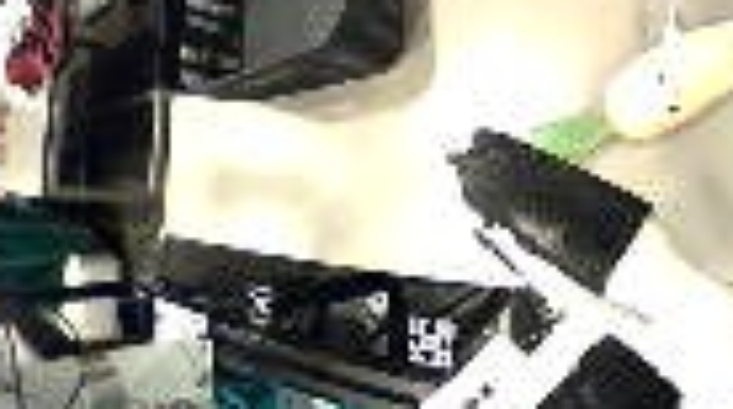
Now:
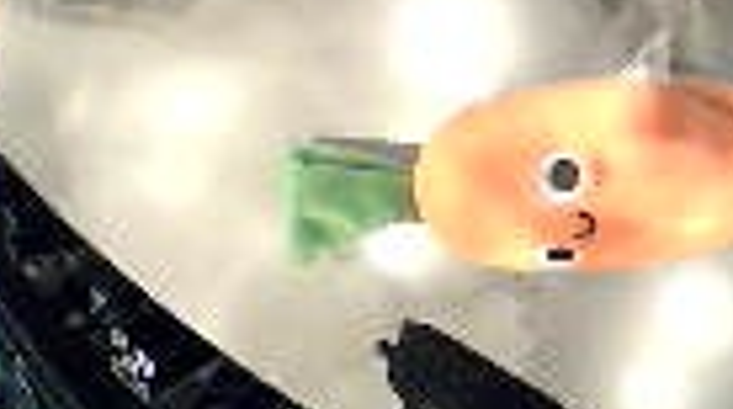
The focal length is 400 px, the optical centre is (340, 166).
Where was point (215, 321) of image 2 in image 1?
[501, 267]
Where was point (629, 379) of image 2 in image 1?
out of view
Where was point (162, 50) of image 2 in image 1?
[413, 119]
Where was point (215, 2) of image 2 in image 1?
[446, 82]
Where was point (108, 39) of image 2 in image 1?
[359, 126]
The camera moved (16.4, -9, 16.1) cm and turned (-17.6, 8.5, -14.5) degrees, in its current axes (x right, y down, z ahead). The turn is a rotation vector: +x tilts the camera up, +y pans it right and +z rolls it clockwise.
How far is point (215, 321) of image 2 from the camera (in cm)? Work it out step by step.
Match in image 1: (501, 267)
Lens distortion: too large to triangulate
Depth by eye ≈ 24.0 cm
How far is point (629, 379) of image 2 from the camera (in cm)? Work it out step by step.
Match in image 1: out of view, so can't triangulate
Depth by eye ≈ 13.8 cm
